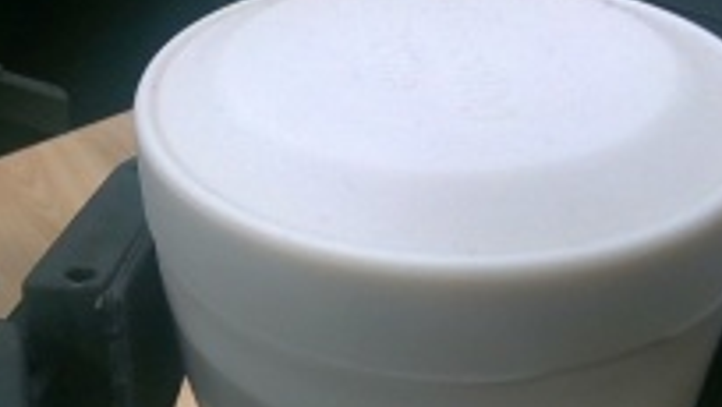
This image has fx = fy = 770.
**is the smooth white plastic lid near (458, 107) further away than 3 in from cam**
No.

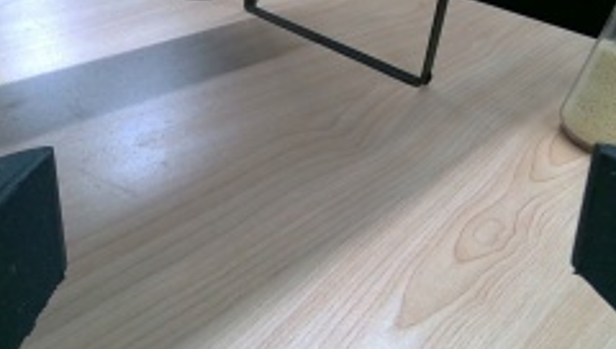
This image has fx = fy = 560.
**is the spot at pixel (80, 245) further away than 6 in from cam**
Yes.

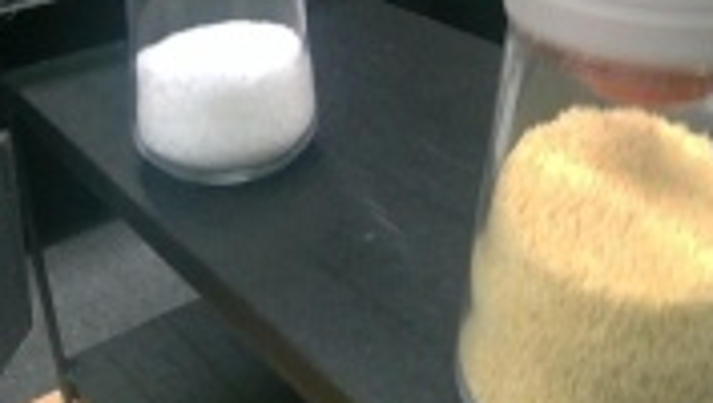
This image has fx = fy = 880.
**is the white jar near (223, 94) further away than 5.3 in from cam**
Yes.

